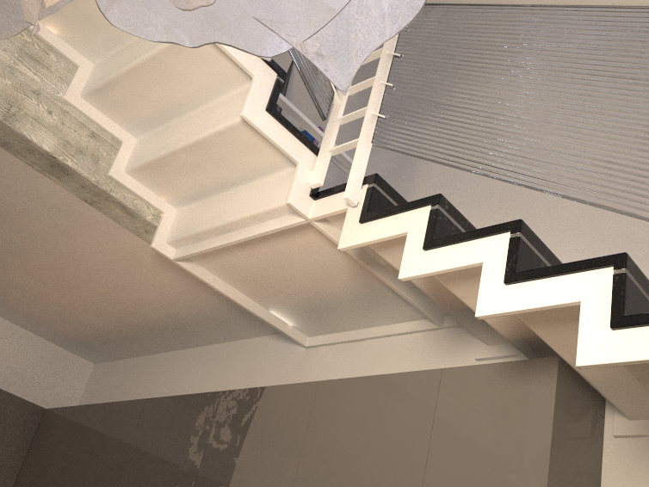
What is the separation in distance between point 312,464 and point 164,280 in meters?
1.35

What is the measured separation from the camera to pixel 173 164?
10.0 feet

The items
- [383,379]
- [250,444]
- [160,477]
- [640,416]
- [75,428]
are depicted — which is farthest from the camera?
[75,428]

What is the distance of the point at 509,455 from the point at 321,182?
1126mm

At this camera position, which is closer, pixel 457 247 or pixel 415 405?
pixel 457 247

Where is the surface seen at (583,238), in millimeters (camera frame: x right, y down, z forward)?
(1034, -19, 3025)

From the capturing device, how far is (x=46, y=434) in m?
4.36

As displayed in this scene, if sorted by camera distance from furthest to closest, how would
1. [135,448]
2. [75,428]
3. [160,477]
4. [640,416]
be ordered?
[75,428], [135,448], [160,477], [640,416]

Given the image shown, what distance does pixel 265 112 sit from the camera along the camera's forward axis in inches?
106

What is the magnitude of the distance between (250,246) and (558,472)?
1499 mm

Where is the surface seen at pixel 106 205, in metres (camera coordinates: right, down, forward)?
(-0.92, -0.16, 3.24)

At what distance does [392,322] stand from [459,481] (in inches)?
44.5

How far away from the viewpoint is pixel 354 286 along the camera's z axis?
3.23 m

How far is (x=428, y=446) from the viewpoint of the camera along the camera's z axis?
254cm

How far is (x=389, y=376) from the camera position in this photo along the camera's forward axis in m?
2.83

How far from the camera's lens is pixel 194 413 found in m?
3.52

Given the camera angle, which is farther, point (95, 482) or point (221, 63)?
point (95, 482)

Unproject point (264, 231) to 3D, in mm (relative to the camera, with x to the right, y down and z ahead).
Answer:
(-227, -47, 2905)

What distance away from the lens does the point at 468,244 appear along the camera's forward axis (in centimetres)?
214

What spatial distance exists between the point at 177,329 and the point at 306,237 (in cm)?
162

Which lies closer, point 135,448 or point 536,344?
point 536,344

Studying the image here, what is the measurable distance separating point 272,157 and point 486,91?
866mm

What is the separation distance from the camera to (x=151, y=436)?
366 cm
